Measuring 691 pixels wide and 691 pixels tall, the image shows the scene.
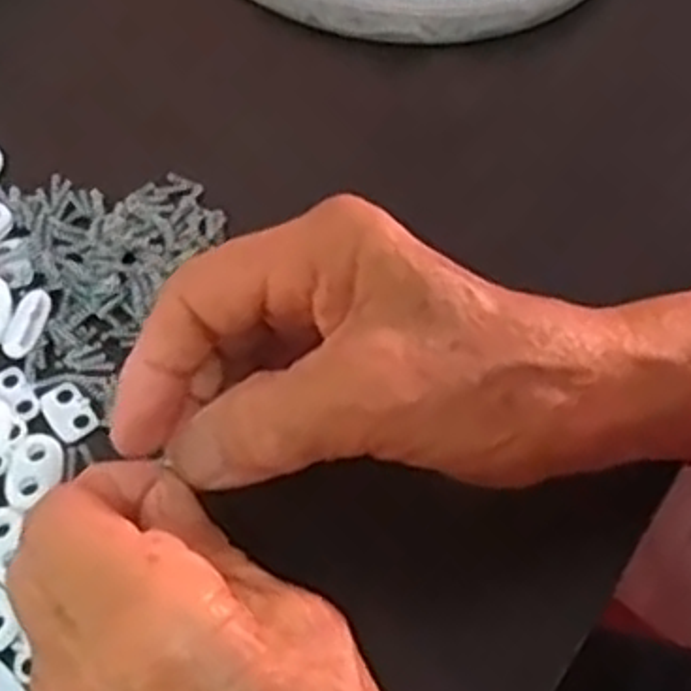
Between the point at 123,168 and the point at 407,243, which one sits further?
the point at 123,168

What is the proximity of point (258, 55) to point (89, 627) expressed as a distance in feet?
0.833

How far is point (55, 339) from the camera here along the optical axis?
0.341m

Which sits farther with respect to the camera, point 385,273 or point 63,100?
point 63,100

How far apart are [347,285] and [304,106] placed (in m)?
0.165

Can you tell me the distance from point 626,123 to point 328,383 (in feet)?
0.702

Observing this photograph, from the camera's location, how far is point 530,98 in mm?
409

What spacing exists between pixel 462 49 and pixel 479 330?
0.628 ft

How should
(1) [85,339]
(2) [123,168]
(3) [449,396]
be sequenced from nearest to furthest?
(3) [449,396], (1) [85,339], (2) [123,168]

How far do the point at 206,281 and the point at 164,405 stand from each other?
37 mm

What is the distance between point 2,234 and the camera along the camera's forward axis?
1.173 ft

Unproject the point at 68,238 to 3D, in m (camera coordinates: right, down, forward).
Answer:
(-0.092, -0.036, 0.359)

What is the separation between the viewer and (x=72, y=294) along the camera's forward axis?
0.347 m

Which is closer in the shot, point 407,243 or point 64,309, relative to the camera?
point 407,243

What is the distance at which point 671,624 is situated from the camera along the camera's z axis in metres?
1.097

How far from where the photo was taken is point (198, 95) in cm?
40.5

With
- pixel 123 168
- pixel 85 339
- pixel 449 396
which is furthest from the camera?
pixel 123 168

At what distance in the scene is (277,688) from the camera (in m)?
0.221

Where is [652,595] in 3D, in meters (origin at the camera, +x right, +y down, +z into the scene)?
(0.301, 0.243, 1.101)

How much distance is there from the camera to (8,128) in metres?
0.382

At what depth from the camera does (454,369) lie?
0.810ft

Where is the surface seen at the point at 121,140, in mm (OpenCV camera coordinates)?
(-81, -74, 387)

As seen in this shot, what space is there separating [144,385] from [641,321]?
0.414 feet
